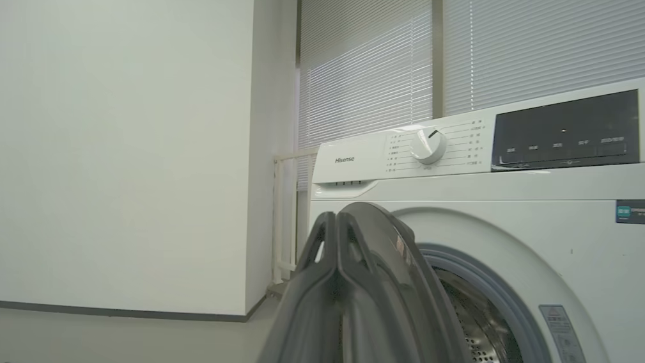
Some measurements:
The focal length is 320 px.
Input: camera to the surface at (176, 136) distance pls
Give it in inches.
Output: 59.1
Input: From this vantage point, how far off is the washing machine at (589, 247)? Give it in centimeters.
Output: 32.6
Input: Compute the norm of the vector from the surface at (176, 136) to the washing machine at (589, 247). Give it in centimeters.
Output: 155.6
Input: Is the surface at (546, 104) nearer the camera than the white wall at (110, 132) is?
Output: Yes
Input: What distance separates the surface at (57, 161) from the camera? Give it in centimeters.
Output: 150.4
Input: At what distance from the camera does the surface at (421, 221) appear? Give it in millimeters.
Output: 473
